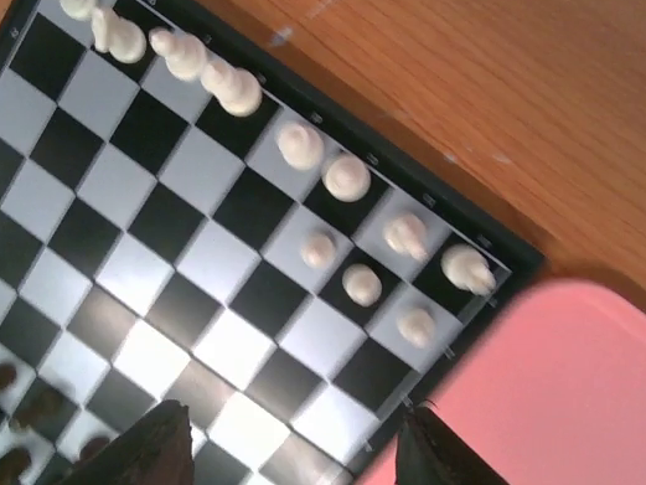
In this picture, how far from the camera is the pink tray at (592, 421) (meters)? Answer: 0.247 metres
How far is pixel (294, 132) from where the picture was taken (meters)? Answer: 0.218 metres
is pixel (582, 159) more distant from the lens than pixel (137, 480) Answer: Yep
